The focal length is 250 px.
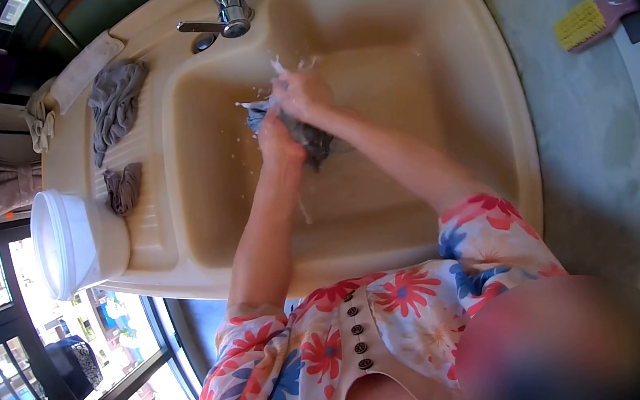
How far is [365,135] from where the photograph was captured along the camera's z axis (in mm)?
307

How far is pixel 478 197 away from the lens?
8.22 inches

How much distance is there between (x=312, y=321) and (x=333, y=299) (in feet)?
0.20

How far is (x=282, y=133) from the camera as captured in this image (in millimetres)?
338

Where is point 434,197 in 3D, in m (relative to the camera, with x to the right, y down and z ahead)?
(0.133, -0.003, 0.268)

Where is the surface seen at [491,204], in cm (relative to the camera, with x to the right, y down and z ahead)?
(16.6, 0.4, 20.0)

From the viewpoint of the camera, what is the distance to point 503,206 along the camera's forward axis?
0.20m

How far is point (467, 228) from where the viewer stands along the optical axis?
196mm

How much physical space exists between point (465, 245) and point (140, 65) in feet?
2.01

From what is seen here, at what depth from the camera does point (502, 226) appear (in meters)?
0.18

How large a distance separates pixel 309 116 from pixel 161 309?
5.055 ft

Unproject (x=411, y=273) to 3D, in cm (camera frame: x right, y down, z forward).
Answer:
(9.5, 7.5, 23.6)

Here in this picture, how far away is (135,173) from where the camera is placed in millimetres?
368

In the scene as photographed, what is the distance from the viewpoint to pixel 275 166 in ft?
1.07

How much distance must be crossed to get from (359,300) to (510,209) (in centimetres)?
18.1

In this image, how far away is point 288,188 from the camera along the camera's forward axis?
1.089 feet
